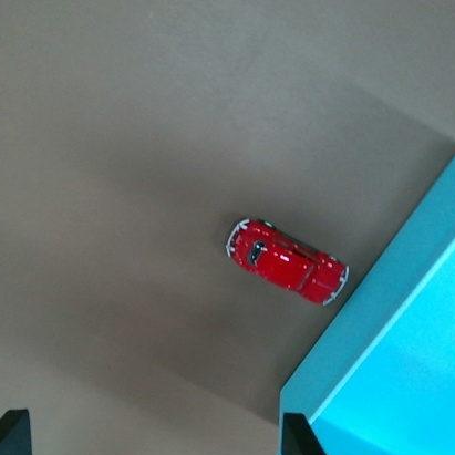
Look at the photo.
1. Please give the horizontal and the vertical move that line up the jaws with the red beetle toy seen at column 288, row 259. Report lengths in m.
Right 0.100 m; up 0.042 m.
2. How far away does the blue box seen at column 430, row 354 sit from the point where this was shot? Report lengths in m.
0.432 m.
3. Would a move to the left bring the gripper in line with the blue box seen at column 430, row 354?
No.
4. I need the approach-axis distance from the fingertips to the red beetle toy seen at column 288, row 259. Report lengths in m.
0.218 m.
